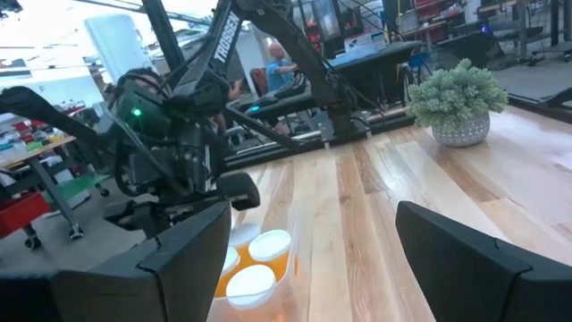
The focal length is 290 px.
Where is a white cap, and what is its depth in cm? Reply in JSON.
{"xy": [253, 282], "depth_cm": 25.8}
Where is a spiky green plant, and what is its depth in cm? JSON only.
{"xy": [461, 93], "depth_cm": 45.1}
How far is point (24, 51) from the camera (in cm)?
387.7
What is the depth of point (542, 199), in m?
0.34
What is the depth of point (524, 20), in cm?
357.6
